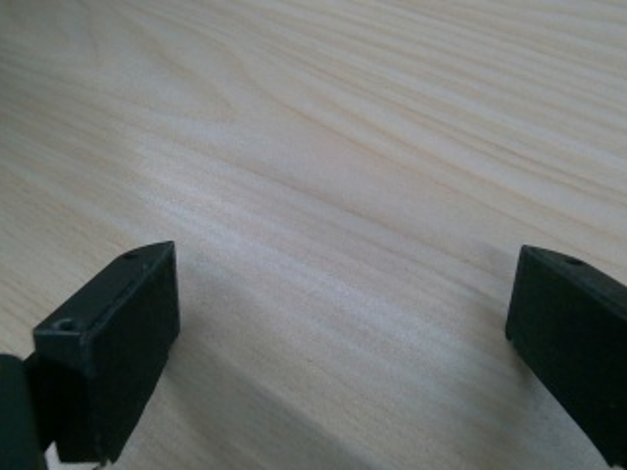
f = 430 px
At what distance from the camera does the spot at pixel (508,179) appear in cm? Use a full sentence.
The depth at the spot at pixel (508,179) is 12.6 centimetres.

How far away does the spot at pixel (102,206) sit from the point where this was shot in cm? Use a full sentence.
The spot at pixel (102,206) appears at a camera distance of 11.8 centimetres.

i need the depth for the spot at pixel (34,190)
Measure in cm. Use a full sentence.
The estimated depth of the spot at pixel (34,190) from the camera is 12.0 centimetres.

